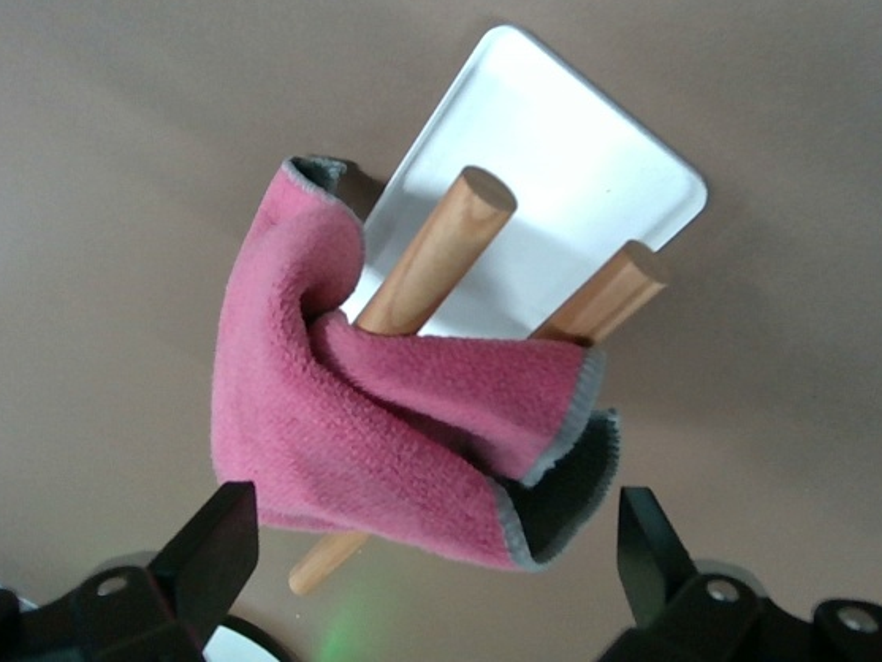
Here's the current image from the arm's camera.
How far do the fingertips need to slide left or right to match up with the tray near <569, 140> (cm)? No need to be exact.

5 to the right

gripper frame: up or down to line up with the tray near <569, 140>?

up

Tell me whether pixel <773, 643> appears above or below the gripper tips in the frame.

Below

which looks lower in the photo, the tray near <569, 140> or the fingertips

The fingertips

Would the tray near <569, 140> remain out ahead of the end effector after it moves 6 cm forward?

Yes

